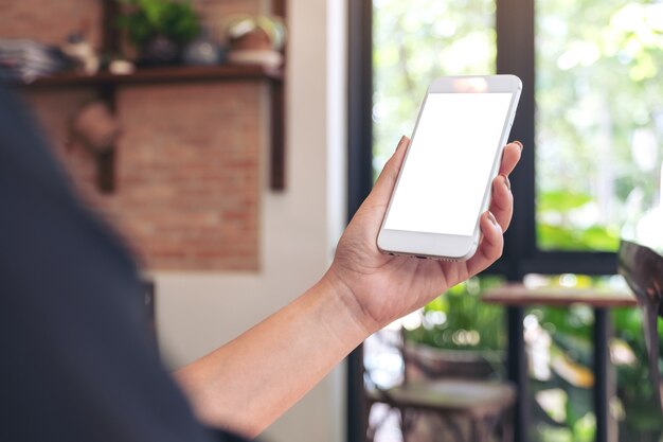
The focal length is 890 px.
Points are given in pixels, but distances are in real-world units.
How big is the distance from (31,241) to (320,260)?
11.5 feet

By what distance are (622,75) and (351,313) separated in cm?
298

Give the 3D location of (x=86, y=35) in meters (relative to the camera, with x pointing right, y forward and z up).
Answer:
(-1.14, 4.18, 0.86)

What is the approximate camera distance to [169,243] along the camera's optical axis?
3.99 m

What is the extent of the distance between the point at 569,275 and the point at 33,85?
256cm

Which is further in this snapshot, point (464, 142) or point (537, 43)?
point (537, 43)

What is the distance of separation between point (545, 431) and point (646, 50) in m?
1.65

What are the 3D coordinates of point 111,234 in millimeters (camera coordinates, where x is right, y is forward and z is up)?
(-62, 252, -4)

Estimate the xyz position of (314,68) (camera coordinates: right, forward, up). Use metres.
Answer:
(-0.07, 3.77, 0.64)

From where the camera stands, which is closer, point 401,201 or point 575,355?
point 401,201

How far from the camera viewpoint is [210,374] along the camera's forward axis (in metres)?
0.93

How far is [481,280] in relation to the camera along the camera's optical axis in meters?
3.88

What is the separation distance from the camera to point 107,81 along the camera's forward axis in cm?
395

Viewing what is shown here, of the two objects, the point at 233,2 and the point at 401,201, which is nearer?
the point at 401,201

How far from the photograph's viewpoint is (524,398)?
11.5 ft

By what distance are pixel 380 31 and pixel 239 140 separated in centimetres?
81

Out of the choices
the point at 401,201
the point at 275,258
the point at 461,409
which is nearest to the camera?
the point at 401,201

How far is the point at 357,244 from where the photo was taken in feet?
3.36

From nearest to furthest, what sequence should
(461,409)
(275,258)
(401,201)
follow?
(401,201), (461,409), (275,258)

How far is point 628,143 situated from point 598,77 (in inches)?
11.7

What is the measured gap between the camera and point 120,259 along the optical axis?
0.25m

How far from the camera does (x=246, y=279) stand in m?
3.83

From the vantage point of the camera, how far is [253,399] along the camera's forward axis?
3.05 ft
